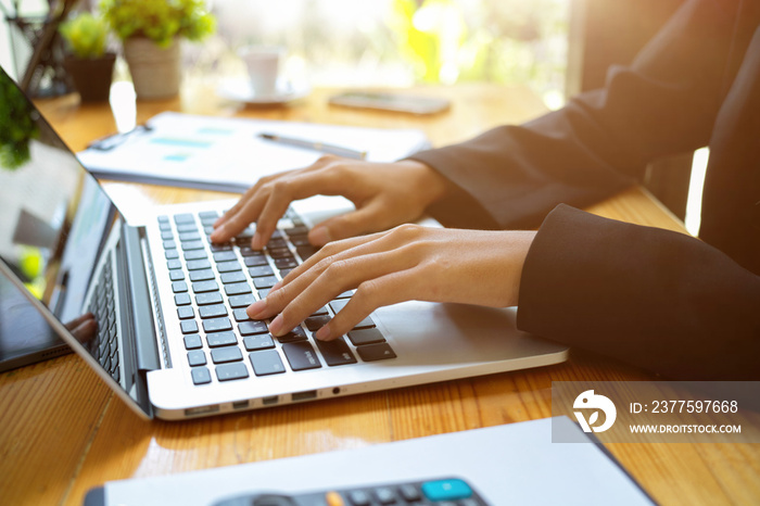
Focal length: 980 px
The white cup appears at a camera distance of 118.0 centimeters.
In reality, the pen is 0.9 centimeters wide.
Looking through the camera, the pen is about 100.2 centimeters away.
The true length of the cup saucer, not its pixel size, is 11.5 centimeters.
